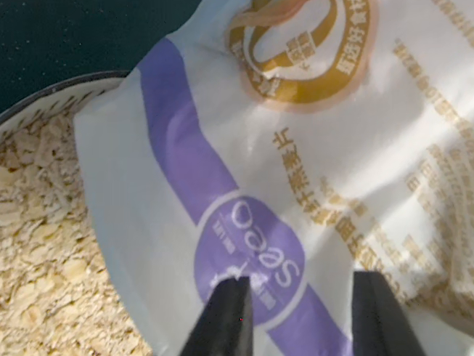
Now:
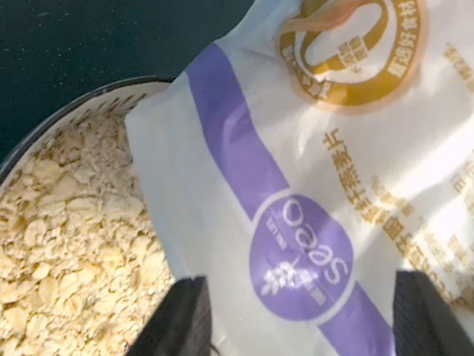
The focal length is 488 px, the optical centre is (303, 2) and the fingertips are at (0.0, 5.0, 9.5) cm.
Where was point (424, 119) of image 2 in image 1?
[373, 118]
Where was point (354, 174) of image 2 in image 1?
[303, 174]
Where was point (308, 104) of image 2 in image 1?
[256, 102]
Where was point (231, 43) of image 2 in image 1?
[184, 38]
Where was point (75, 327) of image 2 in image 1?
[35, 339]
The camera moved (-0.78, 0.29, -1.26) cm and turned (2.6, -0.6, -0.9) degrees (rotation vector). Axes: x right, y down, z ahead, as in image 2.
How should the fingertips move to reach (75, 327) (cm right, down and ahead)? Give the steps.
Match in image 1: (35, 339)
Lens distortion: small
Corrected for the turn = (35, 339) rotated by (-2.6, 0.6, 0.9) degrees = (27, 366)
Shift in x = 27 - 75 = -48 px
Pixels from centre = 27 - 303 = -276 px
Depth = (focal length * move right - pixels from centre * move ahead) / shift = (488 * (-0.78) - (-276) * (-1.26)) / (-48) = (-380.64 - 347.76) / (-48) = -728.4 / (-48) = 15.2 cm
Right of the camera: about -7.1 cm
Down from the camera: about 9.4 cm
Offset = (right, down, depth) - fingertips = (-7.1, 9.4, 15.2) - (0.0, 5.0, 9.5) = (-7.1, 4.4, 5.7) cm
Would the fingertips close on that exact spot? no
